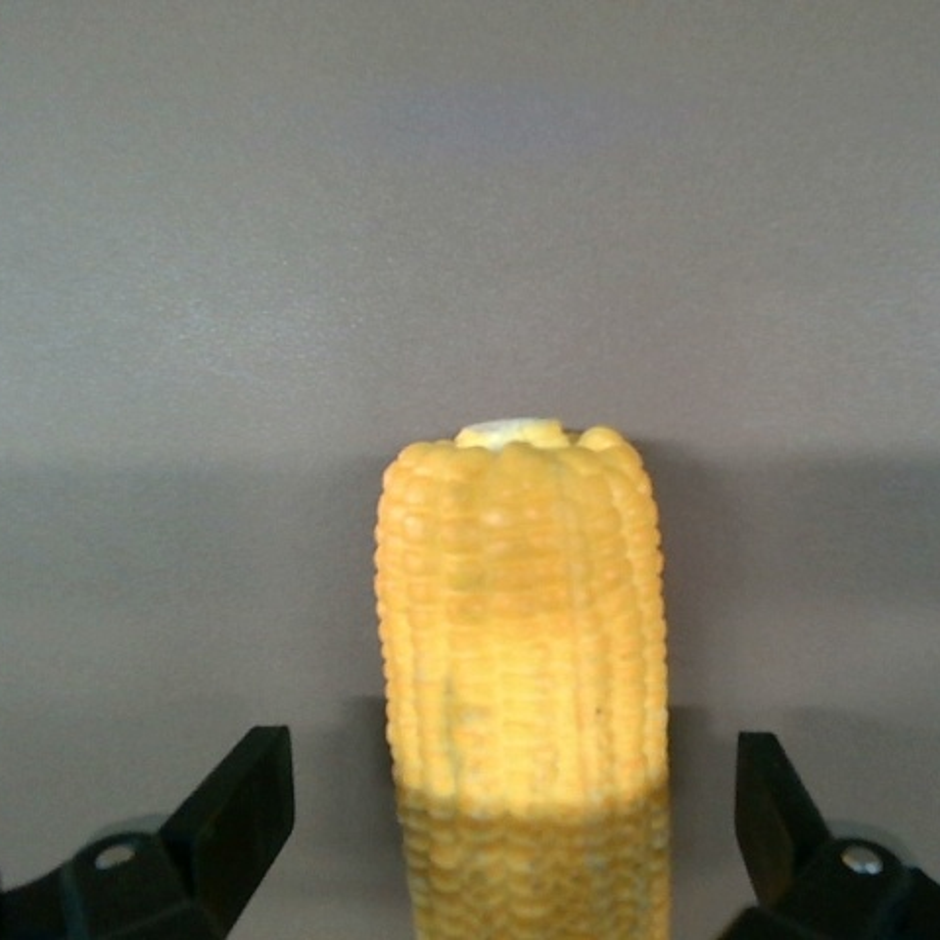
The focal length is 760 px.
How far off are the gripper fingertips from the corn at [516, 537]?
around 6.7 cm
